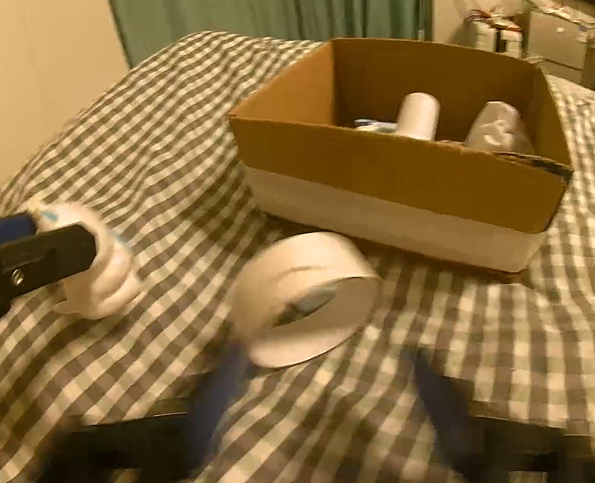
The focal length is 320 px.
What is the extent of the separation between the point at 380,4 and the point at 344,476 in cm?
245.8

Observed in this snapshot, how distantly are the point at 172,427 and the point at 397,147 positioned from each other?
0.509 feet

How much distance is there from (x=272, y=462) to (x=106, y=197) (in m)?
0.258

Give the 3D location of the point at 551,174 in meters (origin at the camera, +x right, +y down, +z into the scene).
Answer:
(0.123, -0.036, 0.117)

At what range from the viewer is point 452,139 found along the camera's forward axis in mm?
312

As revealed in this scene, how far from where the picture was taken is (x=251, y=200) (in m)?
0.297

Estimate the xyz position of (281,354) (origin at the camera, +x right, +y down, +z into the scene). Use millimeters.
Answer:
(-10, 66, 179)

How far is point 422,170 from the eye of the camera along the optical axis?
157mm

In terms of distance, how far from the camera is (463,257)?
190mm

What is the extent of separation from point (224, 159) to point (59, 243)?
0.253 m

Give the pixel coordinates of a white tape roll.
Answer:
(304, 300)

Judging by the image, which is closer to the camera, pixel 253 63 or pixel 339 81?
pixel 339 81

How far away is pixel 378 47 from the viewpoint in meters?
0.275

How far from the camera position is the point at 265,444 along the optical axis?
13.6 centimetres

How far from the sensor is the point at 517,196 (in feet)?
0.449

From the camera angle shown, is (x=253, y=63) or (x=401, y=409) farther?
(x=253, y=63)

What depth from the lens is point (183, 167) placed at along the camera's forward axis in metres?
0.296

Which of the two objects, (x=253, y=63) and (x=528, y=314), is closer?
(x=528, y=314)
